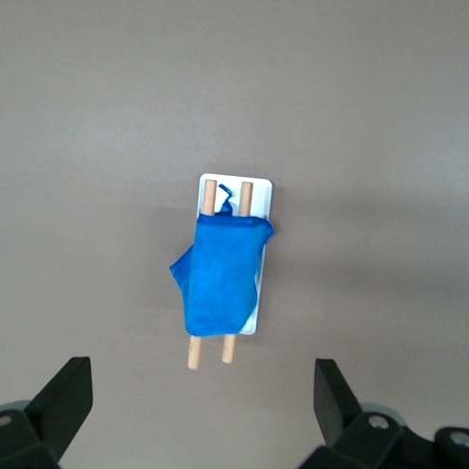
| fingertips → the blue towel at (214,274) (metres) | 0.29 |
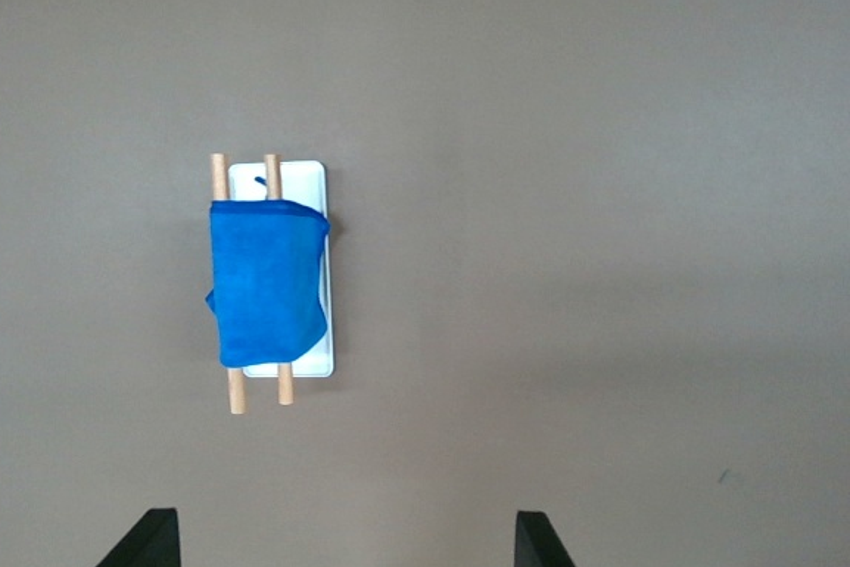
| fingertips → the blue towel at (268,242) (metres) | 0.40 |
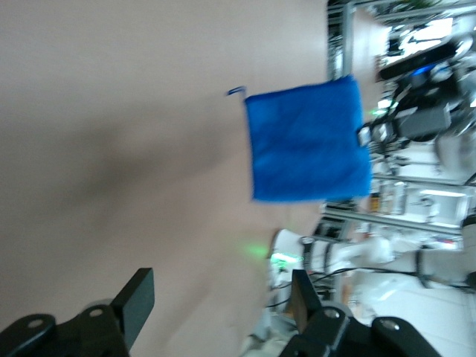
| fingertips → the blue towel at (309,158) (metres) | 0.25 |
